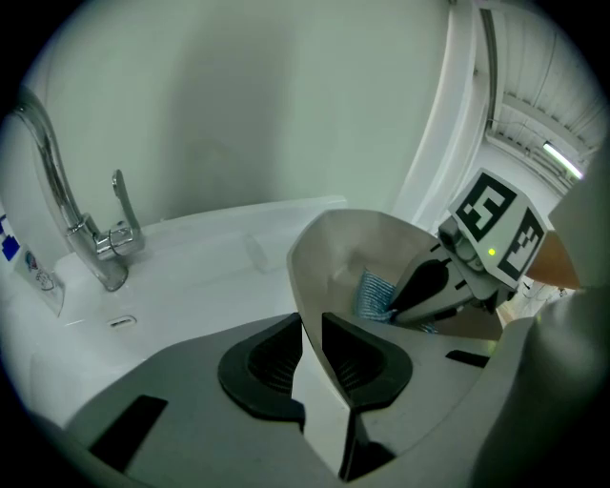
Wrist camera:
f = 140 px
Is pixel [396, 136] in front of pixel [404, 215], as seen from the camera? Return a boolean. true
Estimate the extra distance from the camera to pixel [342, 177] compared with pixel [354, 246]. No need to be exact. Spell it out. twenty-five centimetres
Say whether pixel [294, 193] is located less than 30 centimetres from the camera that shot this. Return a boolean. false
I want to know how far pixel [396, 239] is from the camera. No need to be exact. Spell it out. twenty-three centimetres
